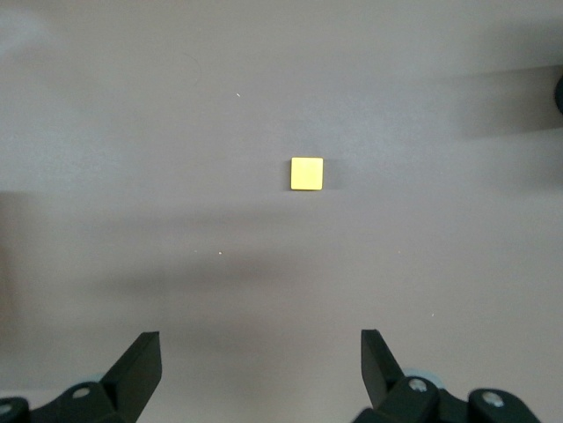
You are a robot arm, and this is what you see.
(1) Please compare the spot at <122, 94> and the spot at <135, 345> and say which is nearer to the camera.
Solution: The spot at <135, 345>
(2) Camera-to-spot at <476, 91> range?
Solution: 54.7 cm
(3) Is the separation between the spot at <387, 266> and the camera under 30 cm? Write 1 for yes and 0 for no.
Solution: 0
(4) Looking at this photo, what's the depth of the spot at <226, 171>?
Solution: 59.0 cm
(5) Quick check: how far is the spot at <476, 91> from the spot at <32, 145>?
Solution: 77.0 cm
(6) What's the camera depth reading for the spot at <32, 145>?
Solution: 60.7 cm
